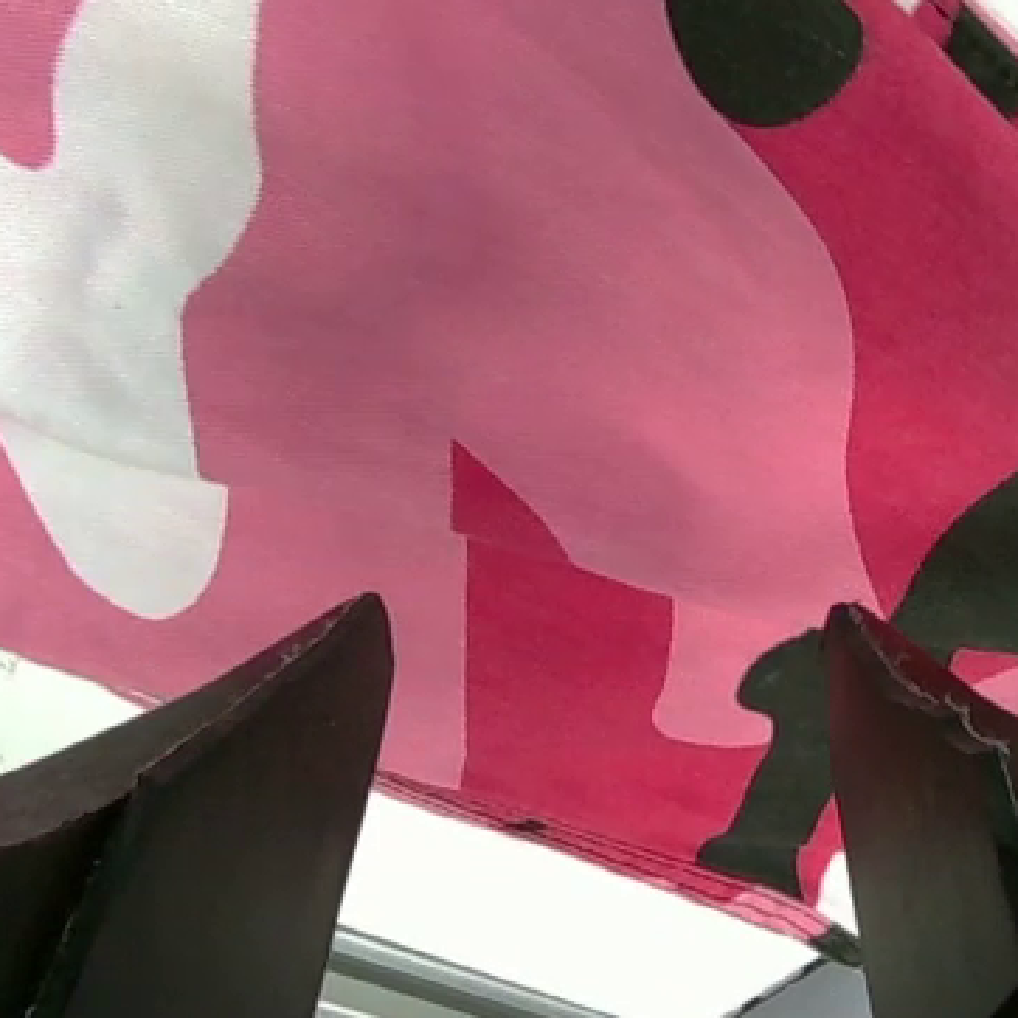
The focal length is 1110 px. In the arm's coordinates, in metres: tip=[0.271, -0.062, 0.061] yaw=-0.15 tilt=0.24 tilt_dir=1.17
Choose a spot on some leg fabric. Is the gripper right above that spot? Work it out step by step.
Leg fabric: pixel (597, 293)
Where the gripper would land: (598, 460)
Gap right in the image ≈ 0.001 m
Gap up in the image ≈ 0.027 m
Image right, in the arm's axes = (cos(yaw), sin(yaw)) = (cos(-0.15), sin(-0.15)) = (0.989, -0.149)
Image up, in the arm's axes = (-sin(yaw), cos(yaw)) = (0.149, 0.989)
Move = gap right × image right + gap up × image up = 0.001 × (0.989, -0.149) + 0.027 × (0.149, 0.989) = (0.005, 0.027) m
Goal = tip + move = (0.271, -0.062) + (0.005, 0.027) = (0.276, -0.035) m
Distance to move = √(0.005² + 0.027²) = 0.027 m
Lined up (within 0.02 m)? 0.027 ≥ 0.02, so no
